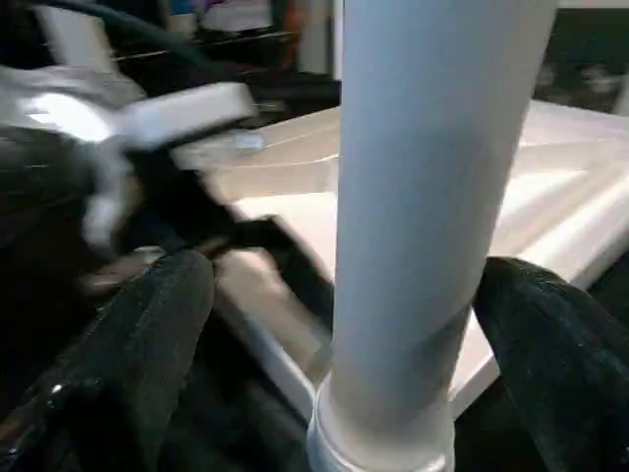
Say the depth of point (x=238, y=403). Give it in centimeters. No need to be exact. Roughly 21 centimeters.
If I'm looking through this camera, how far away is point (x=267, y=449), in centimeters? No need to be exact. Roughly 19 centimeters.
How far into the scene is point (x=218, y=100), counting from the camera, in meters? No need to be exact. Roughly 0.20 meters.
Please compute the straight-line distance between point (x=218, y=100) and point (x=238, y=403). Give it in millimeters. Roughly 164 millimeters.
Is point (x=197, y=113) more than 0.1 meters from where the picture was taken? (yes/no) Yes.
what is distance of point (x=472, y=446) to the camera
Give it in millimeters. Roughly 184 millimeters.
